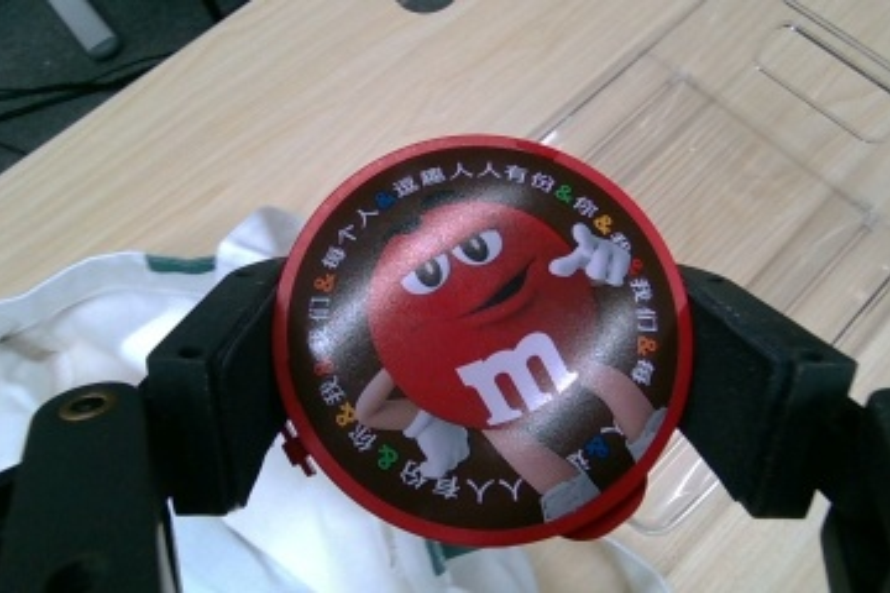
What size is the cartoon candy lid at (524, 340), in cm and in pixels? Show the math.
True size ≈ 6.4 cm
Opposite edges: (275, 340), (688, 340)
Size in pixels = 688 − 275 = 413 px
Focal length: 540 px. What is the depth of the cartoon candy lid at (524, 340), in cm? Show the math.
Depth = focal length × true size ÷ size in pixels = 540 × 6.4 ÷ 413 = 8.4 cm
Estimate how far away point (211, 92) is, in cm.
37.0
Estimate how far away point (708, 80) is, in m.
0.360
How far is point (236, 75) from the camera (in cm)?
37.4
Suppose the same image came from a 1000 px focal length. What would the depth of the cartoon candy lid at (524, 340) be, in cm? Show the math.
Depth = focal length × true size ÷ size in pixels = 1000 × 6.4 ÷ 413 = 15.5 cm
